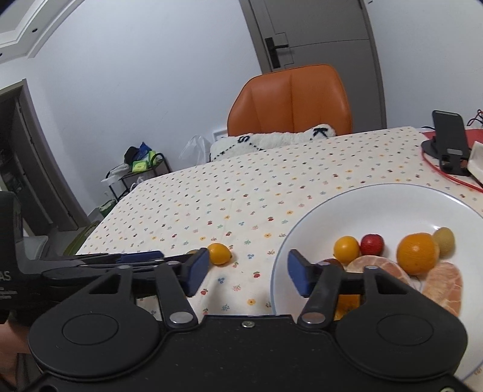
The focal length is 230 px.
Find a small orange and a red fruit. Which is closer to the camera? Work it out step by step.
Small orange: at (219, 253), depth ~ 23.4 cm
Red fruit: at (372, 244), depth ~ 17.0 cm
Depths: 17.0 < 23.4
Closer to the camera: red fruit
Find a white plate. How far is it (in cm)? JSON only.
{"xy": [377, 204], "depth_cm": 20.6}
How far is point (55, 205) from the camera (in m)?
2.150
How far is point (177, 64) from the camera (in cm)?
145.6
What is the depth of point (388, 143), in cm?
36.2
